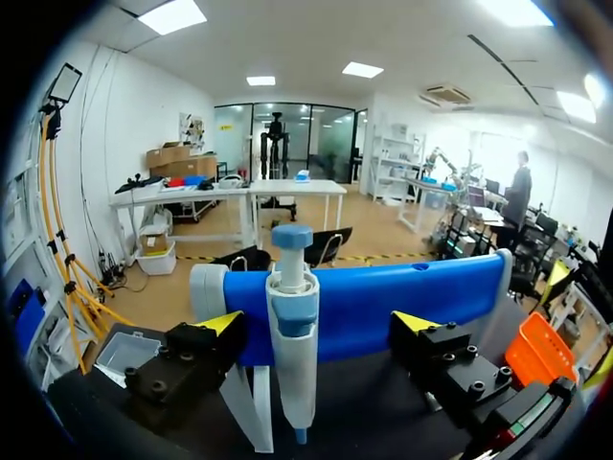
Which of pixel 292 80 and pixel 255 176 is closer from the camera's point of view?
pixel 292 80

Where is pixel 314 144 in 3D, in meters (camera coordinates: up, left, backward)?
(2.678, 0.051, -5.260)

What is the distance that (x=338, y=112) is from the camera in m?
4.890

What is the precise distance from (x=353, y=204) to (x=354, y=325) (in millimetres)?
3903

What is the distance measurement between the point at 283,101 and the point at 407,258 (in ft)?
16.543

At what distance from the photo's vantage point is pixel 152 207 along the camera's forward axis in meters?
2.146

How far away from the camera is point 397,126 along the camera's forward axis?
12.199 feet

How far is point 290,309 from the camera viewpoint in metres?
0.073

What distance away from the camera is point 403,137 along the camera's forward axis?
384.1 centimetres

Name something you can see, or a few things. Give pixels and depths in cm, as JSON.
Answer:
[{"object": "pipette", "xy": [292, 317], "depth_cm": 7.2}]

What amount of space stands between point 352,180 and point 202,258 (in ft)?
16.118

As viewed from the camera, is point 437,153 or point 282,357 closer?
point 282,357

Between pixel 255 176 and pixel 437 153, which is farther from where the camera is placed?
pixel 255 176

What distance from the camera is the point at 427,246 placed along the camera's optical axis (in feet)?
8.154

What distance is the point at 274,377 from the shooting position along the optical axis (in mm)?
285

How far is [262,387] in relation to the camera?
250 millimetres

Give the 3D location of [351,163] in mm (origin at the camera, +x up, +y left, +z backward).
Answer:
(2218, -1003, -5559)
